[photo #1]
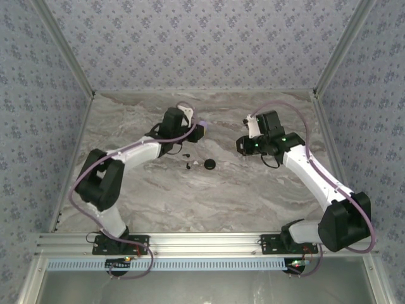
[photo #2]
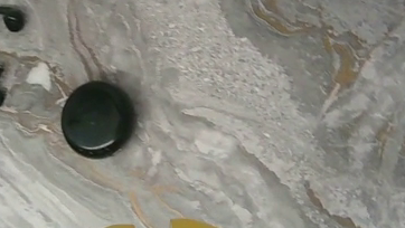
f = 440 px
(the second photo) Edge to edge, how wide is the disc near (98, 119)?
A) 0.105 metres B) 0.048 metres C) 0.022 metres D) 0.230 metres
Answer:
B)
